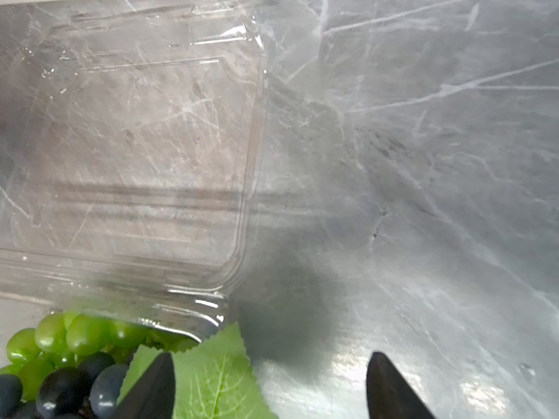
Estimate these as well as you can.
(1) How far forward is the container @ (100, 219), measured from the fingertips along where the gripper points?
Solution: 120 millimeters.
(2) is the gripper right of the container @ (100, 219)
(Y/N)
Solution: Y.
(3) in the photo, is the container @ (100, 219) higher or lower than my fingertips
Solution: Higher.
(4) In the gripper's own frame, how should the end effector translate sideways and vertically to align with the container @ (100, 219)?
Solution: Left 108 millimeters, then down 33 millimeters.
